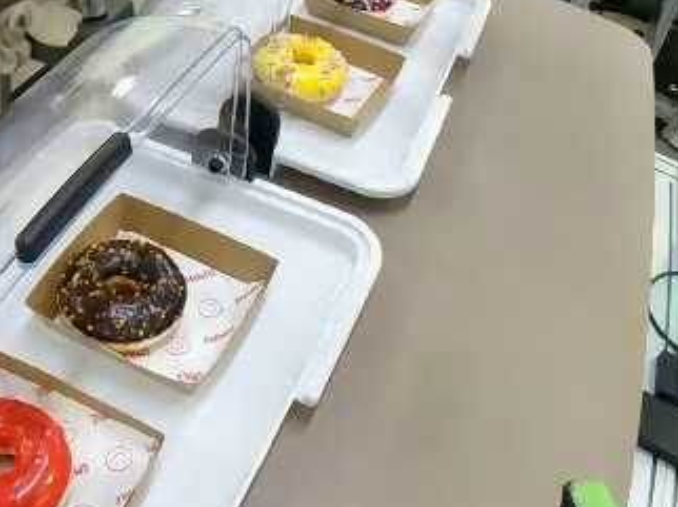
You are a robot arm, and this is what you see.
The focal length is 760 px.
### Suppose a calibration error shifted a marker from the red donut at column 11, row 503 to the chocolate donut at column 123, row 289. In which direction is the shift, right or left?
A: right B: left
A

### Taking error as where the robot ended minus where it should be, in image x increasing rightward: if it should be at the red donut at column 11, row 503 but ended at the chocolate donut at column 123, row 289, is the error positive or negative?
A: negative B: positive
B

